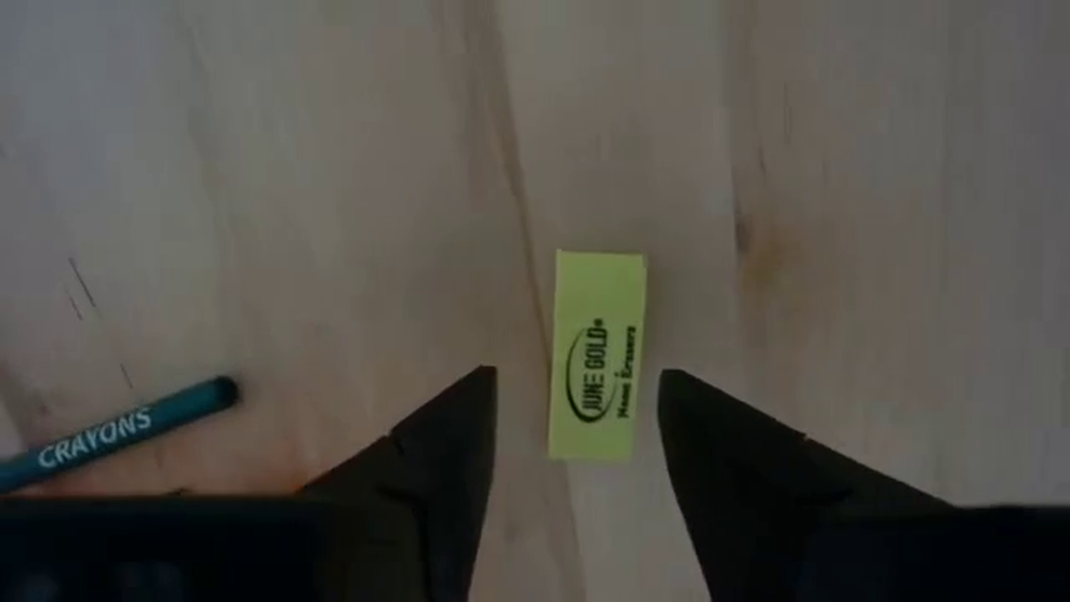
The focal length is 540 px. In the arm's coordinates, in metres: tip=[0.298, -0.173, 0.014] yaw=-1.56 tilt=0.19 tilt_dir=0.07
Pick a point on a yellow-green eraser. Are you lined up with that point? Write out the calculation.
Yellow-green eraser: at (597, 355)
Where the gripper would land: (582, 371)
Gap right in the image ≈ 0.004 m
Gap up in the image ≈ 0.005 m
Image right, in the arm's axes = (cos(yaw), sin(yaw)) = (cos(-1.56), sin(-1.56)) = (0.011, -1.000)
Image up, in the arm's axes = (-sin(yaw), cos(yaw)) = (1.000, 0.011)
Move = gap right × image right + gap up × image up = 0.004 × (0.011, -1.000) + 0.005 × (1.000, 0.011) = (0.005, -0.004) m
Goal = tip + move = (0.298, -0.173) + (0.005, -0.004) = (0.303, -0.177) m
Length of the move = √(0.005² + (-0.004)²) = 0.006 m
Lined up (within 0.02 m)? 0.006 < 0.02, so yes
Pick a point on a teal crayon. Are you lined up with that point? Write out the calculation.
Teal crayon: at (116, 437)
Where the gripper would land: (582, 371)
Gap right in the image ≈ -0.113 m
Gap up in the image ≈ -0.016 m
Image right, in the arm's axes = (cos(yaw), sin(yaw)) = (cos(-1.56), sin(-1.56)) = (0.011, -1.000)
Image up, in the arm's axes = (-sin(yaw), cos(yaw)) = (1.000, 0.011)
Move = gap right × image right + gap up × image up = -0.113 × (0.011, -1.000) + (-0.016) × (1.000, 0.011) = (-0.017, 0.113) m
Goal = tip + move = (0.298, -0.173) + (-0.017, 0.113) = (0.281, -0.060) m
Length of the move = √((-0.017)² + 0.113²) = 0.114 m
Lined up (within 0.02 m)? 0.114 ≥ 0.02, so no
